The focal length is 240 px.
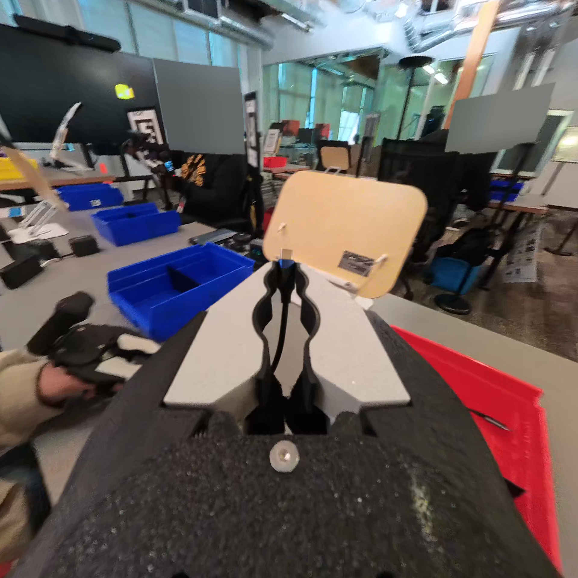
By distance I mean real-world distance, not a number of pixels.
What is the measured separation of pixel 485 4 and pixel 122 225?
207.92 inches

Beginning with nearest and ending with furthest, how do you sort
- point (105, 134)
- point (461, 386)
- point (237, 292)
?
point (237, 292) → point (461, 386) → point (105, 134)

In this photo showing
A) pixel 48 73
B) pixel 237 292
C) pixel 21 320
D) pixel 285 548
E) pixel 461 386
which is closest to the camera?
pixel 285 548

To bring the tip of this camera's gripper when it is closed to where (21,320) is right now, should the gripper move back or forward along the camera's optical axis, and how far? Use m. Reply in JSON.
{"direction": "forward", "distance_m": 0.422}

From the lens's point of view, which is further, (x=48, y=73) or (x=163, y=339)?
(x=48, y=73)

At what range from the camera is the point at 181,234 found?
43.66 inches

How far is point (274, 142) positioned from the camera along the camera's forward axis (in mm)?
3452

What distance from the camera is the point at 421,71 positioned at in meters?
4.713

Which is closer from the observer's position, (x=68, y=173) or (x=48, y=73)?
(x=68, y=173)

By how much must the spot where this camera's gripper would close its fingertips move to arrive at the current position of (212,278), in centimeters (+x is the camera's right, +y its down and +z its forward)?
(-24.4, -2.0, 62.4)

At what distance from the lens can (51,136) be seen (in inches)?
108.17

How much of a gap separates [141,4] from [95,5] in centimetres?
75.2

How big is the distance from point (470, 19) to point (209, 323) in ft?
18.960

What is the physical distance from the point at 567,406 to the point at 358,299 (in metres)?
0.432

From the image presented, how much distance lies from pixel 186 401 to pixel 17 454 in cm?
56.3

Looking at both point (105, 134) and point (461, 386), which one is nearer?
point (461, 386)

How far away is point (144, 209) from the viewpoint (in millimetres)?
1178

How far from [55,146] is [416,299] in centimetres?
304.0

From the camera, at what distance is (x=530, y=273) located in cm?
173.0

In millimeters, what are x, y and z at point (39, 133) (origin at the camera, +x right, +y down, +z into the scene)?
(-2760, -1715, 2680)

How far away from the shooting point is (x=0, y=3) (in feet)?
9.950

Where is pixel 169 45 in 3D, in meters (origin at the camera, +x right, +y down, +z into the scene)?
(-2.214, -4.491, 4.475)

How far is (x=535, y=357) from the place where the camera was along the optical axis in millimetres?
525

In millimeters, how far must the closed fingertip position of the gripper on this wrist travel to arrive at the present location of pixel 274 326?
444

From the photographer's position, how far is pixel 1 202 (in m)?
1.551

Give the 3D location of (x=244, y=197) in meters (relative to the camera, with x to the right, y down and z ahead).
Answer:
(-0.288, -0.596, 1.572)

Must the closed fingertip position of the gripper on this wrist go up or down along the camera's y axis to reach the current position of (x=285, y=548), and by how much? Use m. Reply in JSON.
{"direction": "down", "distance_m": 0.057}
